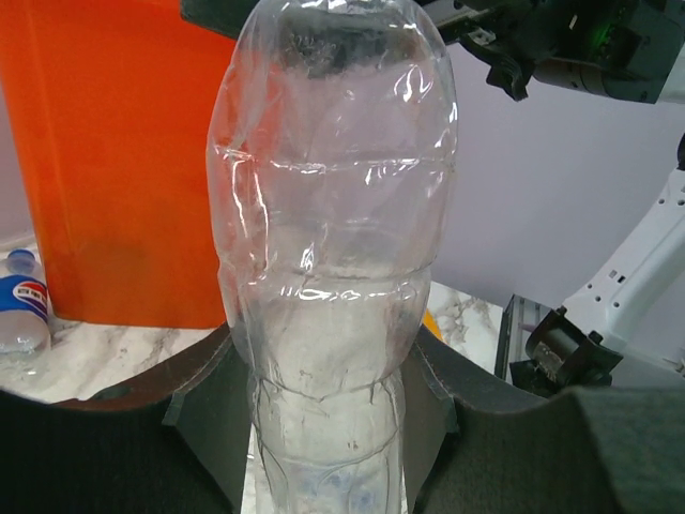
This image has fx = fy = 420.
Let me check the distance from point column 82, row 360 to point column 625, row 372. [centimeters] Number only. 77.3
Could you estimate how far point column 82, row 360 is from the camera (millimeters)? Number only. 462
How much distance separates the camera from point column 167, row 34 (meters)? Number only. 0.361
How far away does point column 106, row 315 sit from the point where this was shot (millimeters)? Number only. 510
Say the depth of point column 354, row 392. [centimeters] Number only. 10.4
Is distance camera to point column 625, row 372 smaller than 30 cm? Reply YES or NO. NO
